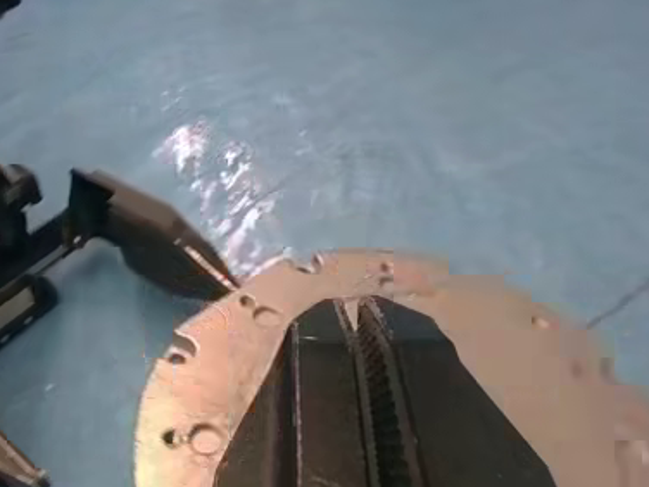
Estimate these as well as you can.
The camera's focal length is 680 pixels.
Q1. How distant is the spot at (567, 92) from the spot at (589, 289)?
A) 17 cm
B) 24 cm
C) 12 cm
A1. C

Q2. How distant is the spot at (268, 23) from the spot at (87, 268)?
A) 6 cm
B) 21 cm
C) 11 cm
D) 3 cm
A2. B

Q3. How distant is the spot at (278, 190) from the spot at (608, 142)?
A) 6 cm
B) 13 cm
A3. B

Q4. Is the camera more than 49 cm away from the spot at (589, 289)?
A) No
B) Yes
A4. A

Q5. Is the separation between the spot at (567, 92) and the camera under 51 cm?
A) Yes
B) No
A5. A

